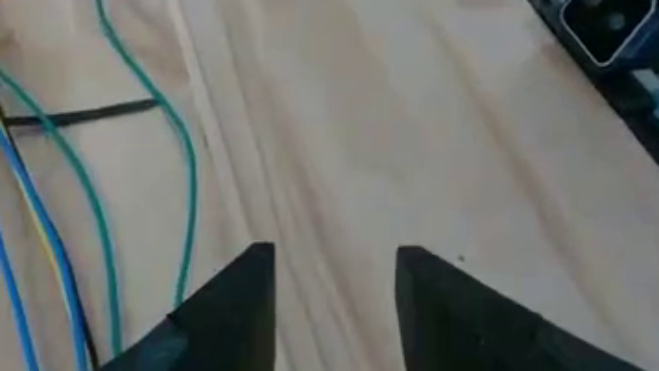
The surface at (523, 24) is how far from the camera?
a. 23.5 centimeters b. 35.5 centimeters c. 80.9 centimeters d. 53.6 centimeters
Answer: b
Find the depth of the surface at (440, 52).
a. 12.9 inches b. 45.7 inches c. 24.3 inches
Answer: a
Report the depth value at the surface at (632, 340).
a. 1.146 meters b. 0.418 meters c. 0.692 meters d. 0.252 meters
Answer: d
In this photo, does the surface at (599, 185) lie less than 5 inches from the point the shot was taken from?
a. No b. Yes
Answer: a
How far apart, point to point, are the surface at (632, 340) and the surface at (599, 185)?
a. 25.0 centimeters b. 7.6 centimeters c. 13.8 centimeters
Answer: b
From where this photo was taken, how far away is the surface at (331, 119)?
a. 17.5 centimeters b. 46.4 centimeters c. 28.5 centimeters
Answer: c
